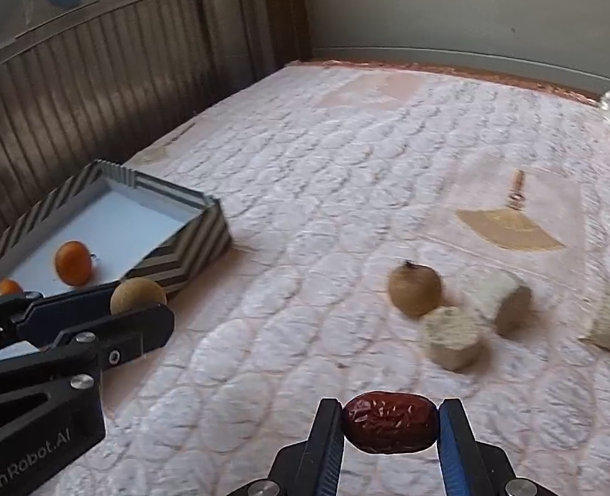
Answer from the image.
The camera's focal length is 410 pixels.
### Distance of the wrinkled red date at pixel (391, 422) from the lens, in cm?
10.7 centimetres

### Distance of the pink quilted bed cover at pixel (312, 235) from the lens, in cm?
26.8 centimetres

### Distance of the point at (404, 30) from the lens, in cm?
69.7 centimetres

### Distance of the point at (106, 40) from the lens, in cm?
49.8 centimetres

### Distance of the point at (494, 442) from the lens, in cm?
14.0 centimetres

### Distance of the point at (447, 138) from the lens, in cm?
35.6 centimetres

